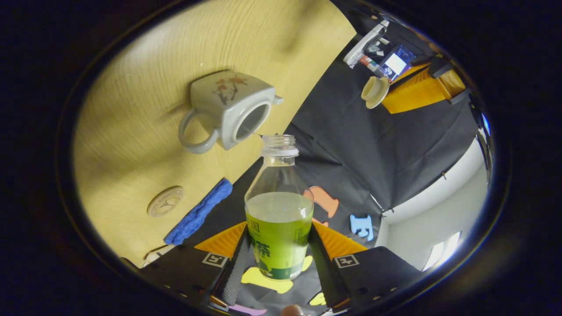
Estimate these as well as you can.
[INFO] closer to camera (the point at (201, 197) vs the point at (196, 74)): the point at (196, 74)
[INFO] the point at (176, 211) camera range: 255 millimetres
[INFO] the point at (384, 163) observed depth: 990 millimetres
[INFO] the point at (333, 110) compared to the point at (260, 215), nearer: the point at (260, 215)
